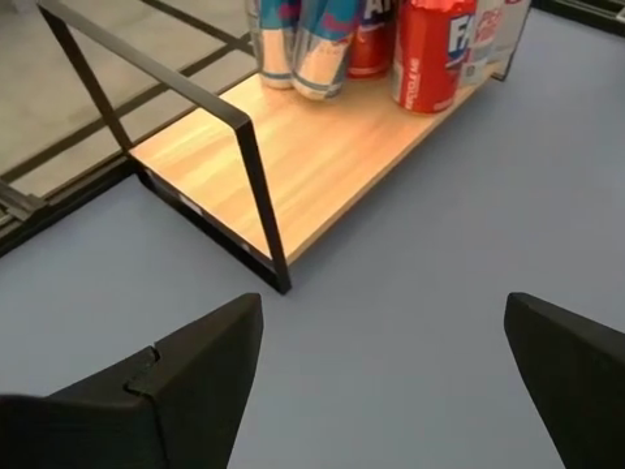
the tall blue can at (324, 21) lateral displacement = 1 in left
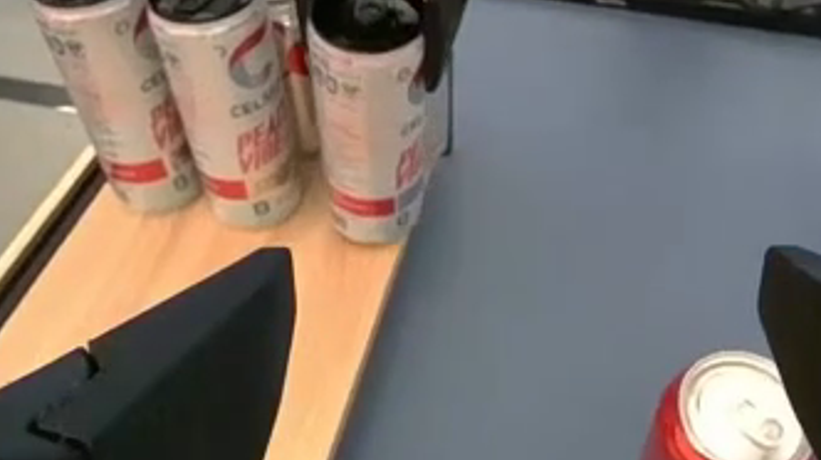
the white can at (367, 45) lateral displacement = 2 in left
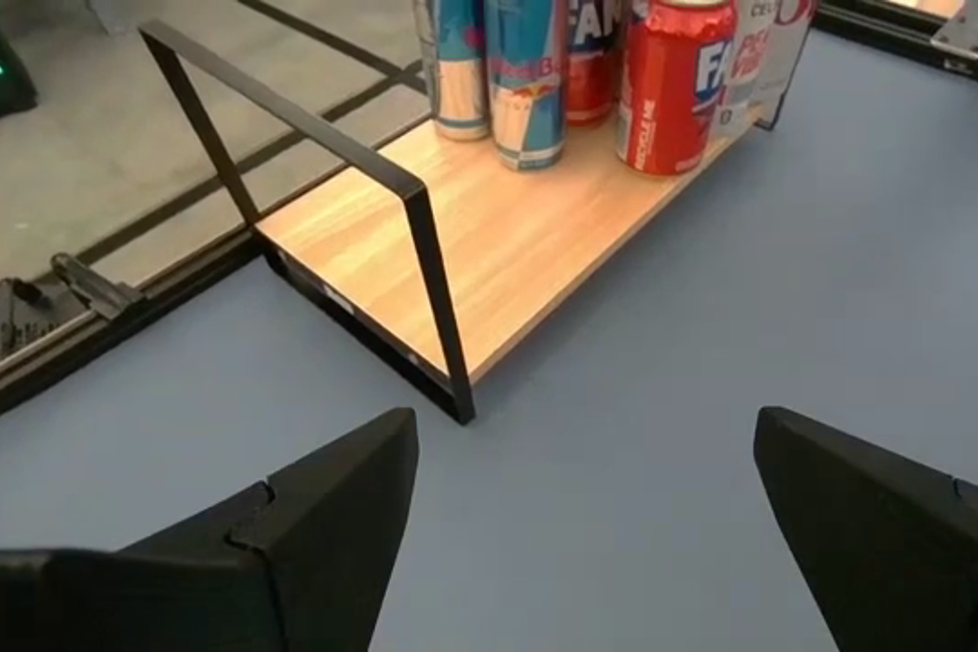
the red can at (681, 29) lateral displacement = 3 in right
